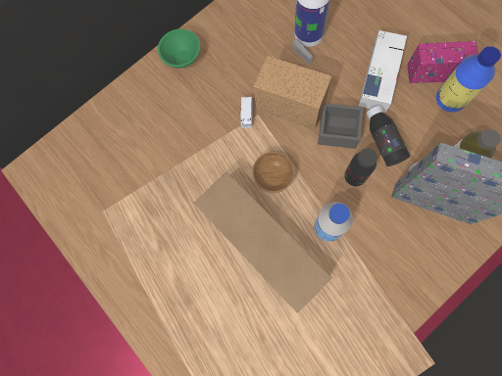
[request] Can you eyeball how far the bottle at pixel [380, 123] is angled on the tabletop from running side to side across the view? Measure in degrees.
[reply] 70
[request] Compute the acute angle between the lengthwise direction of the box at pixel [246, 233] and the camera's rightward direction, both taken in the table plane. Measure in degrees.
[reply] 46
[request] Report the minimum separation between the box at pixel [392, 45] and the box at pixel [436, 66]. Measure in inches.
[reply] 0.7
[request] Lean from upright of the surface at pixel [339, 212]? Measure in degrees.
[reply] 90
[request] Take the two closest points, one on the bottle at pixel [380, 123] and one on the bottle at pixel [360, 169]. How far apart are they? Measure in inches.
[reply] 1.3
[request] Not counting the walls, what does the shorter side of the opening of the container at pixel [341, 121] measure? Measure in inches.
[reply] 2.2
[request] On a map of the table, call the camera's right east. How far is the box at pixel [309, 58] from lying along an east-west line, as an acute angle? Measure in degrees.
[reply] 53
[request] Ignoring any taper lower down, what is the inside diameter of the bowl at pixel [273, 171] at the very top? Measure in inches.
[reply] 3.0
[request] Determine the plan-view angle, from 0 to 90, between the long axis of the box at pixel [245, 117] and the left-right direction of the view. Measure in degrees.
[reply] 89
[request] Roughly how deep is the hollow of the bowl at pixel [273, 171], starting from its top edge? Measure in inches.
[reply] 1.0
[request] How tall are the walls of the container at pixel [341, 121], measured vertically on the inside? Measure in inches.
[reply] 1.6
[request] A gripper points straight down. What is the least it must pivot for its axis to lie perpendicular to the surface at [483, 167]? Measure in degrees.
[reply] 0
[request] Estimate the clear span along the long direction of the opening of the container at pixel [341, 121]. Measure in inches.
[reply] 2.5
